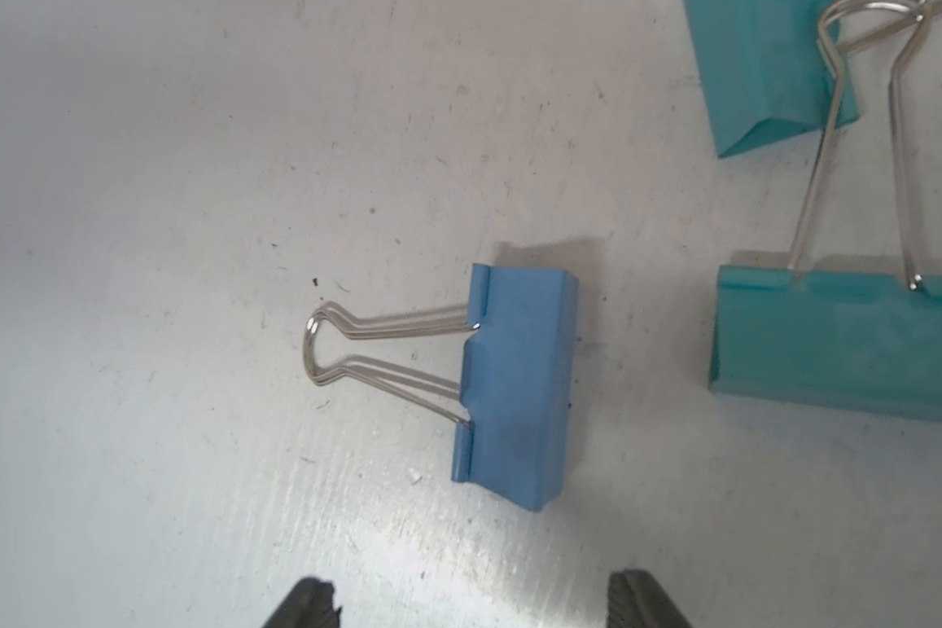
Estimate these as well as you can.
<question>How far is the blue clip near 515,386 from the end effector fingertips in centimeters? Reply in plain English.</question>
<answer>Distance from the fingertips to the blue clip near 515,386: 4.4 cm.</answer>
